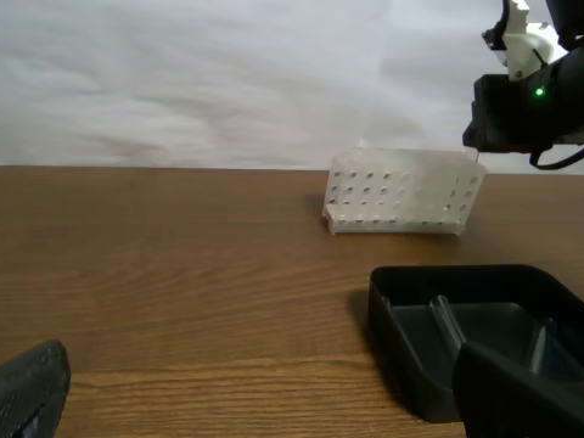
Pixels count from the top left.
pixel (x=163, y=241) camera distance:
44 cm
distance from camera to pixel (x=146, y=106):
56 cm
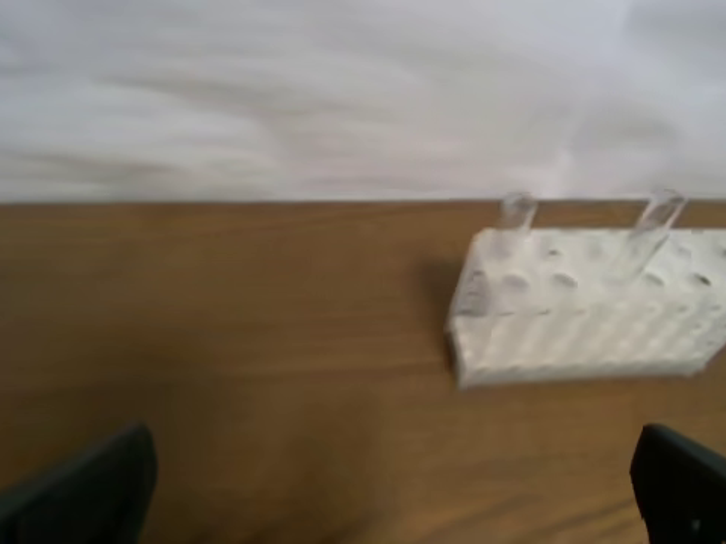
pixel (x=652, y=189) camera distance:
47 cm
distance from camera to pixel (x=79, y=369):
32 cm
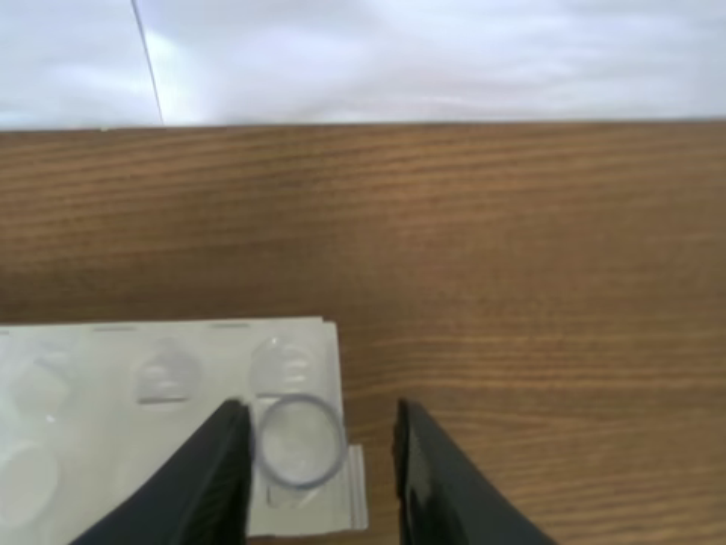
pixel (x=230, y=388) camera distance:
13 cm
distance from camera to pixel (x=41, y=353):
12 cm
